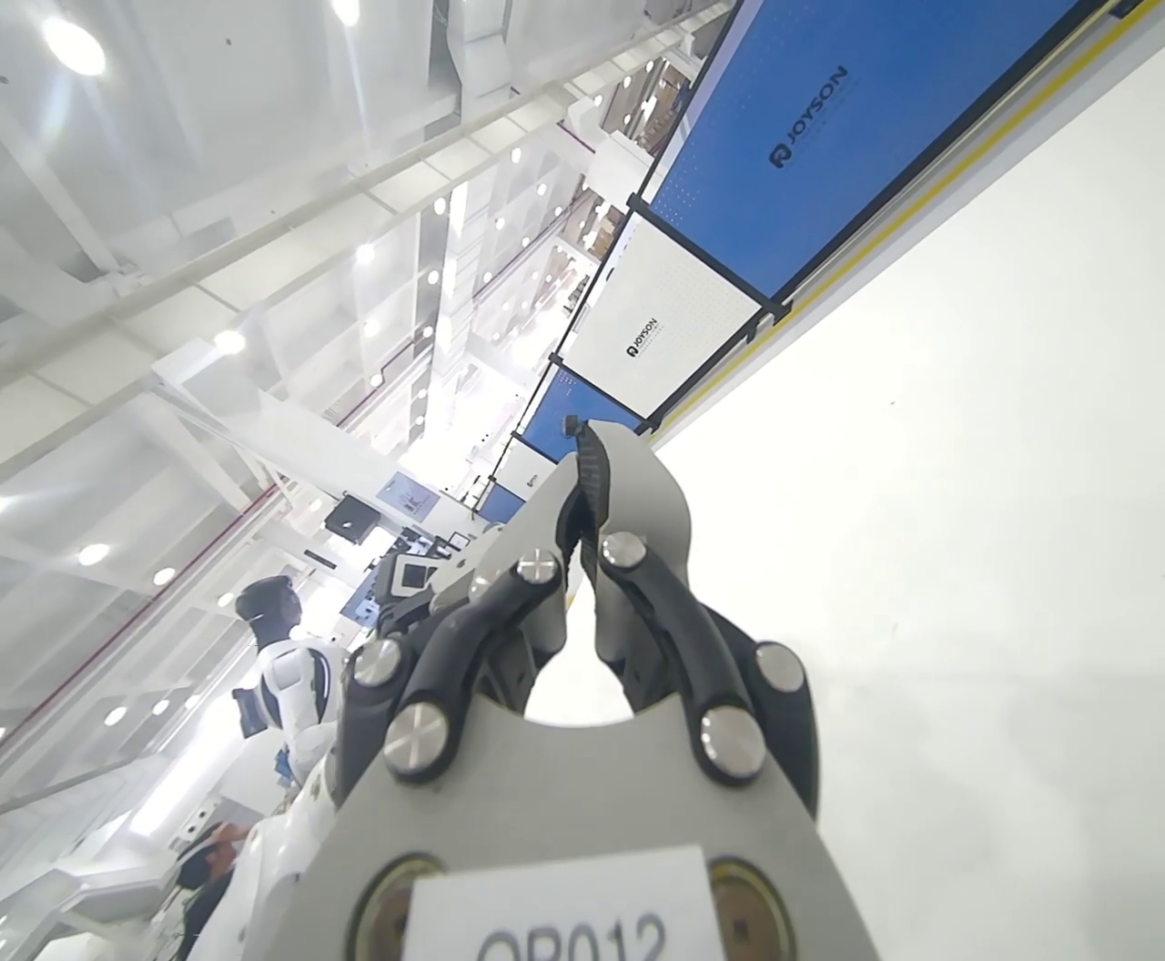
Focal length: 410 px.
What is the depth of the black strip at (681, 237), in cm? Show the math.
True size ≈ 99.5 cm
Opposite edges: (629, 198), (777, 310)
Apparent size = √((777 - 629)² + (310 - 198)²) = 186 px
Distance = focal length × true size / apparent size = 410 × 99.5 / 186 = 219.3 cm
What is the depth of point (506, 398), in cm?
780.3
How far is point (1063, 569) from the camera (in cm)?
16.8
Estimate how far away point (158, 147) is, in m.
3.931
